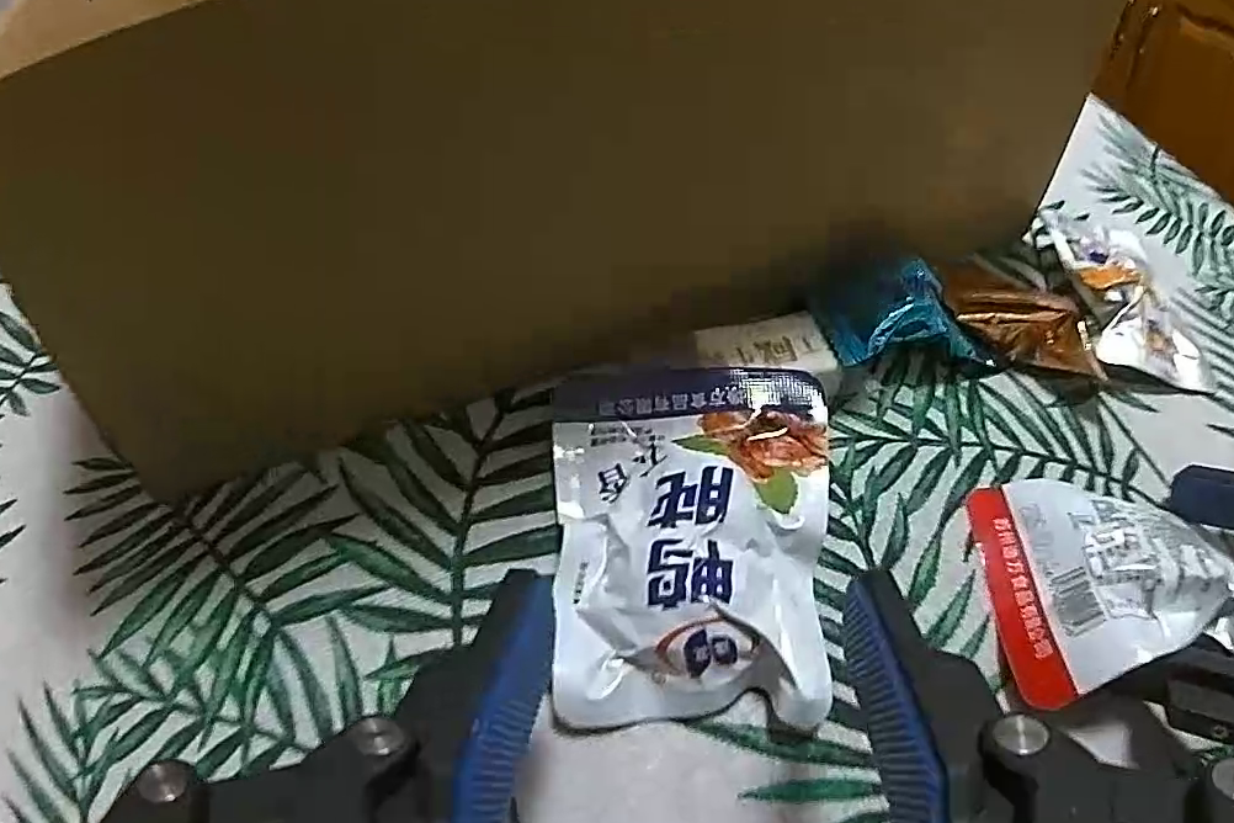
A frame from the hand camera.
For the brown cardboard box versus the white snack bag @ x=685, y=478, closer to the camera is the brown cardboard box.
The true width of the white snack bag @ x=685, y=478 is 2 in.
